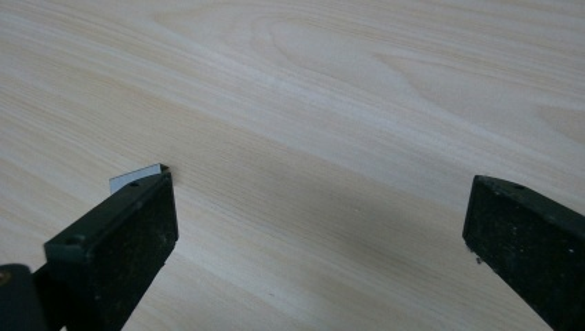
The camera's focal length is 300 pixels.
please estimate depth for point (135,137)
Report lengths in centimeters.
19.3
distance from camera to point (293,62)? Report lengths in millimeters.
184
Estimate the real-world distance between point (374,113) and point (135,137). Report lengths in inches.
5.9
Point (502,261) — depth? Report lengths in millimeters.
79
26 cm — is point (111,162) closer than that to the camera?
Yes.
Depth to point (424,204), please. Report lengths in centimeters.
15.1
